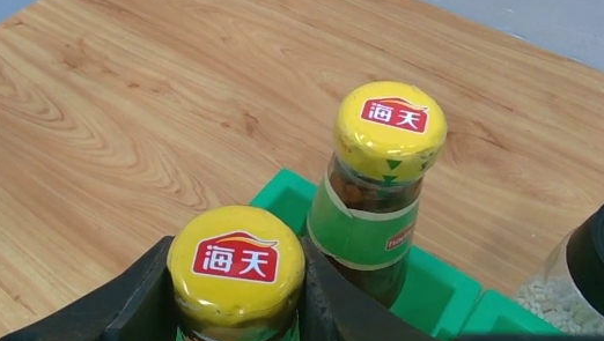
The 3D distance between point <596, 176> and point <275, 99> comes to 25.4 centimetres.
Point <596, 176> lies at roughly 39.4 centimetres from the camera.
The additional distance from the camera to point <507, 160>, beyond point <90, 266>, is 7.8 centimetres.
